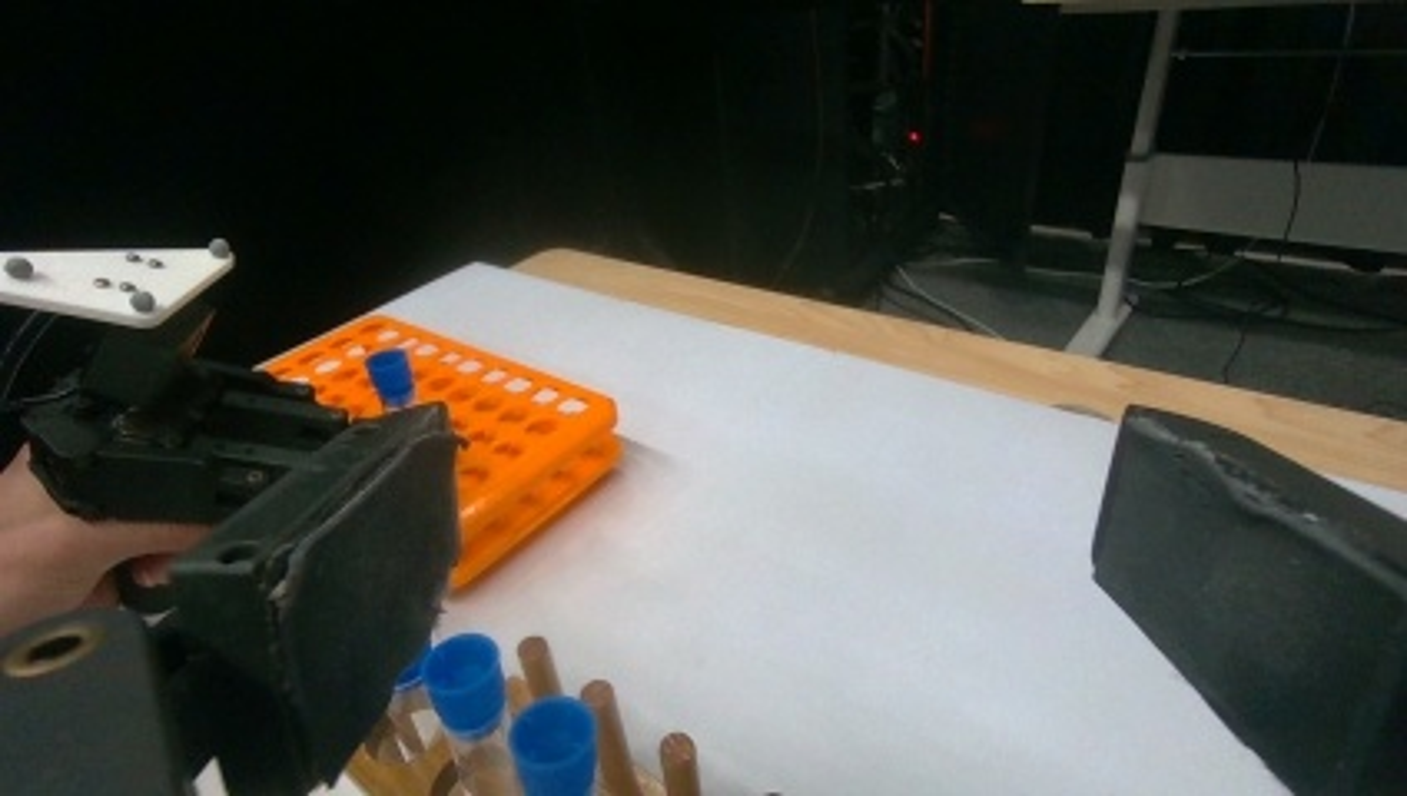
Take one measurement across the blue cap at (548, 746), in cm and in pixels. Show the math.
Actual span ≈ 1.6 cm
Opposite edges: (509, 746), (595, 746)
Span in the image = 595 - 509 = 86 px
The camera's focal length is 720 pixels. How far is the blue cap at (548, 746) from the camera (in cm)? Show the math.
Distance from the camera = focal length · actual span / span in the image = 720 · 1.6 / 86 = 13.4 cm
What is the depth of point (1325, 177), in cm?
129.8
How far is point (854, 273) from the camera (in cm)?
183.4
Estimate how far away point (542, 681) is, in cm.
22.2
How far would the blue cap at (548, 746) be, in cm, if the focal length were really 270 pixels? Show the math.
Distance from the camera = focal length · actual span / span in the image = 270 · 1.6 / 86 = 5.0 cm
